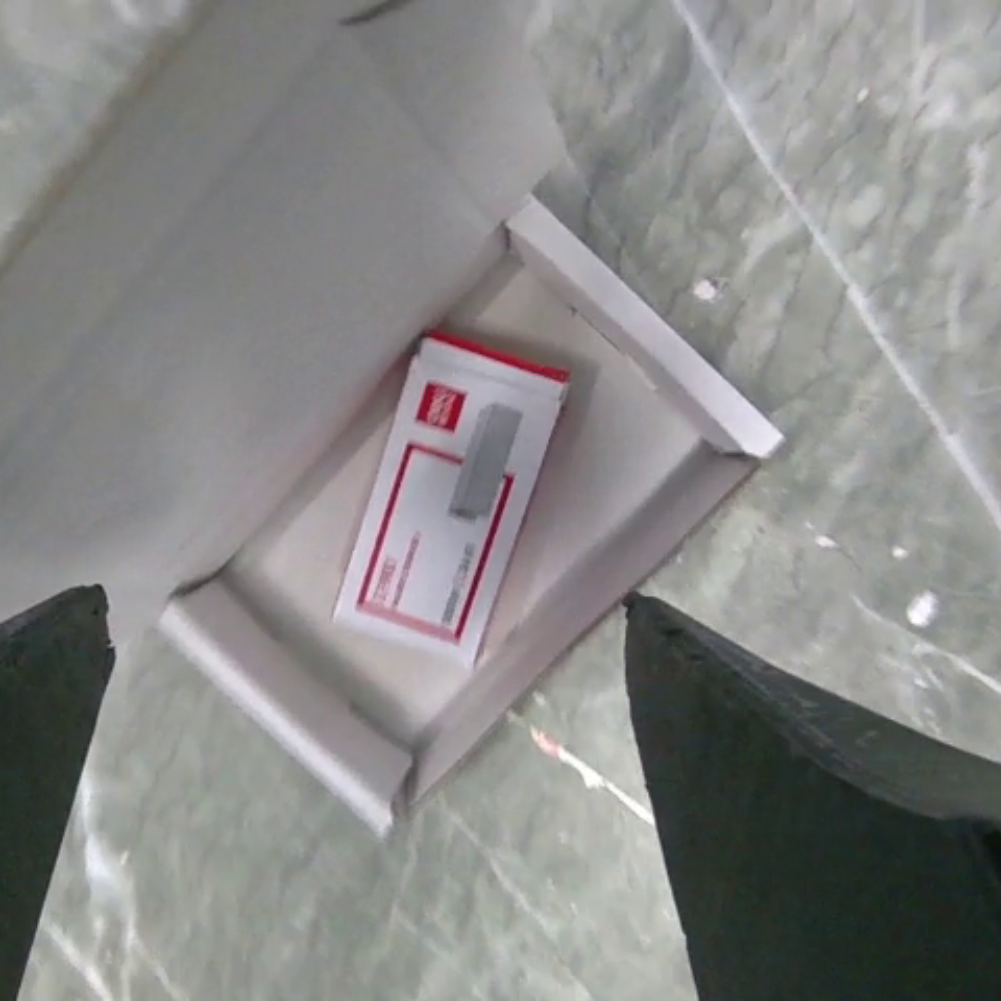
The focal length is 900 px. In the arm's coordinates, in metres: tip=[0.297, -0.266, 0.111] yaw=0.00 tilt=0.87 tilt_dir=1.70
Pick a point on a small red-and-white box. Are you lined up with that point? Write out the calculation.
Small red-and-white box: pixel (478, 407)
Where the gripper would land if lowered straight down: (420, 569)
Offset right in the picture ≈ 0.014 m
Offset up in the picture ≈ 0.039 m
Picture right, in the arm's axes = (cos(yaw), sin(yaw)) = (cos(0.00), sin(0.00)) = (1.000, 0.000)
Picture up, in the arm's axes = (-sin(yaw), cos(yaw)) = (0.000, 1.000)
Move = offset right × picture right + offset up × picture up = 0.014 × (1.000, 0.000) + 0.039 × (0.000, 1.000) = (0.014, 0.039) m
New position = tip + move = (0.297, -0.266) + (0.014, 0.039) = (0.311, -0.227) m
Distance to move = √(0.014² + 0.039²) = 0.041 m
Lined up (within 0.02 m)? 0.041 ≥ 0.02, so no
